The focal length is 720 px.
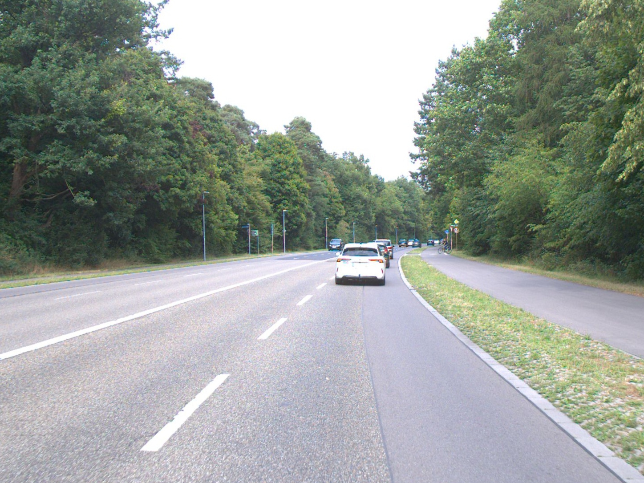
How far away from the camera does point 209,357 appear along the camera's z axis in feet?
30.4

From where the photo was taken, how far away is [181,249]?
2429 inches

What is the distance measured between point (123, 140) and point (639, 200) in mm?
23969

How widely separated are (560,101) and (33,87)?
96.2 feet

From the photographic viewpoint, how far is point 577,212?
94.9ft

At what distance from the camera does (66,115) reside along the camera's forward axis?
33805 mm

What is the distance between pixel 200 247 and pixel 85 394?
5597 cm

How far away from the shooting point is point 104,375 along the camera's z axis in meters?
8.10

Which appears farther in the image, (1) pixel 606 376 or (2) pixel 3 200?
(2) pixel 3 200

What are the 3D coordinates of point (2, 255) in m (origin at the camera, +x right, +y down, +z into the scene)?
(-13.70, 0.59, 31.52)

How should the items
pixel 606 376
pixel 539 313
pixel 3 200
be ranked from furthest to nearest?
1. pixel 3 200
2. pixel 539 313
3. pixel 606 376

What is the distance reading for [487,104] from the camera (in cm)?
5345

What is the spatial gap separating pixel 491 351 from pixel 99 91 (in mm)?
30096

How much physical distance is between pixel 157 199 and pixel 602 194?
3245 centimetres

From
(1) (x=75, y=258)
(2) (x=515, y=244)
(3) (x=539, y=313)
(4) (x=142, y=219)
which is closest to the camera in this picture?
(3) (x=539, y=313)

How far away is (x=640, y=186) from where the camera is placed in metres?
20.0

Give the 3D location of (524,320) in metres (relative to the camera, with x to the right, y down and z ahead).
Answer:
(3.83, 1.42, 13.41)

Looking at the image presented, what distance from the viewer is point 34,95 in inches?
1386

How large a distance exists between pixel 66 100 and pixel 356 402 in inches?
1148

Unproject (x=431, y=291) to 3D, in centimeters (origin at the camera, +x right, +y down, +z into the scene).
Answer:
(334, 146, 2173)

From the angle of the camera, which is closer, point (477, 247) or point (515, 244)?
point (515, 244)

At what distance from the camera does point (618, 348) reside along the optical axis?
9.99m
